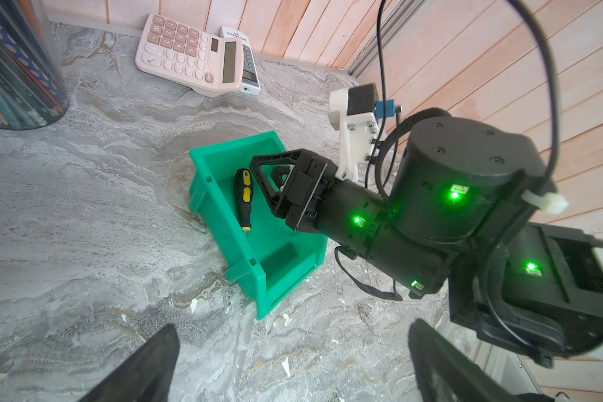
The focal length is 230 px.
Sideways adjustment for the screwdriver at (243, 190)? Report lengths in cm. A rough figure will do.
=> left 7
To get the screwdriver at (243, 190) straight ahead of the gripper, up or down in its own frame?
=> down
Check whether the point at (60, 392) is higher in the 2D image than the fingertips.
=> no
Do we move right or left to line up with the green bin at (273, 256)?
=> left
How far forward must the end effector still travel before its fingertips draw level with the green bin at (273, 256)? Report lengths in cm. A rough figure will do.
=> 19
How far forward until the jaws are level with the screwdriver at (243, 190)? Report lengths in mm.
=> 212
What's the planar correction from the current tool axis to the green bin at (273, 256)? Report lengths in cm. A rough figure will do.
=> left 3; down 12
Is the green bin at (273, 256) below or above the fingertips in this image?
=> above
